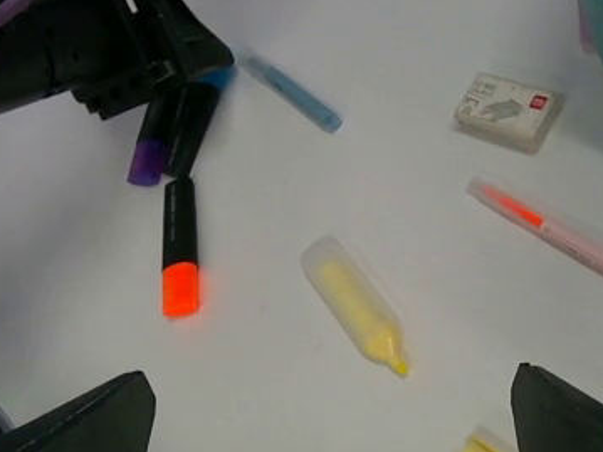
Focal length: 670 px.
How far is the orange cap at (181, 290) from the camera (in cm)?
45.9
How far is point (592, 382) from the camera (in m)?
0.325
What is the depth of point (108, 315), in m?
0.493
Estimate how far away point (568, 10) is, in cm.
39.1
